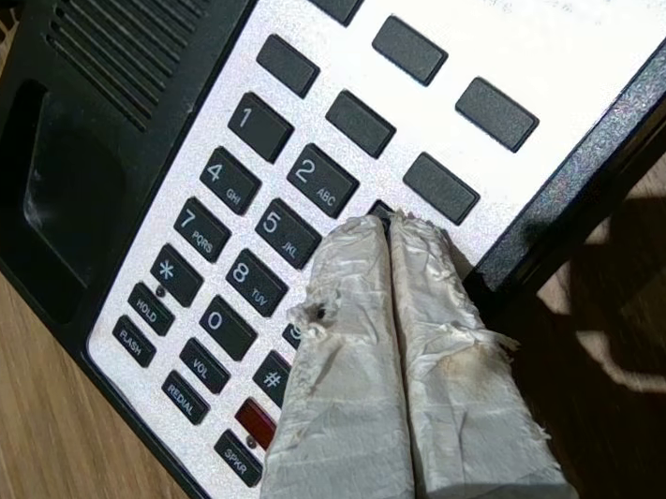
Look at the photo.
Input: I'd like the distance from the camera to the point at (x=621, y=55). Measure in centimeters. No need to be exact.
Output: 10 cm
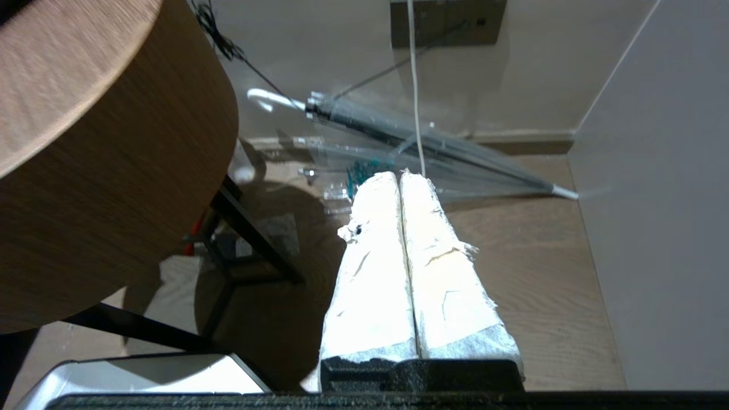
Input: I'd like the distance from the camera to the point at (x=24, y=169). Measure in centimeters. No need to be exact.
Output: 22 cm
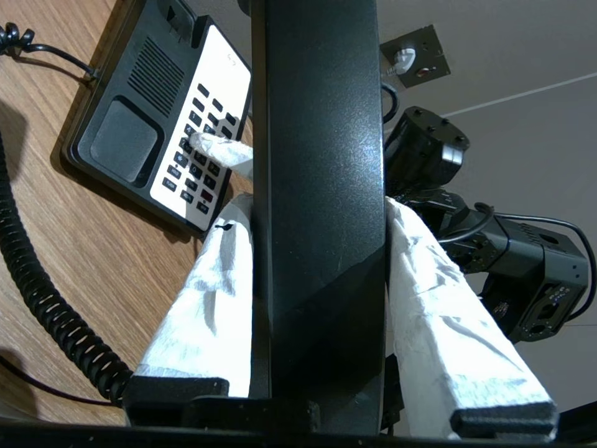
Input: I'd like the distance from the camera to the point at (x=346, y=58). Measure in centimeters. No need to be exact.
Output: 10 cm
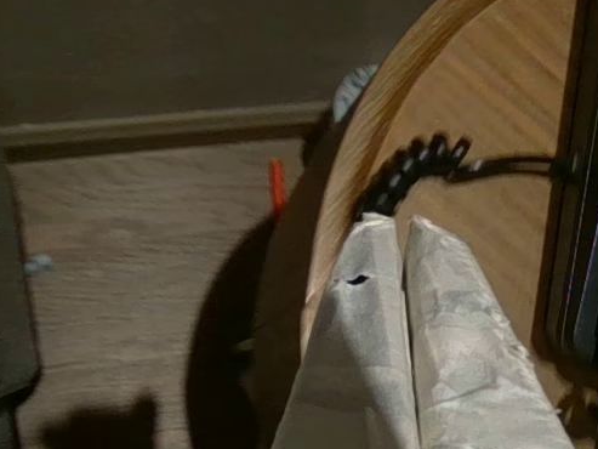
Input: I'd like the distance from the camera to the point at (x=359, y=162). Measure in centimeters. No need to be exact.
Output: 31 cm
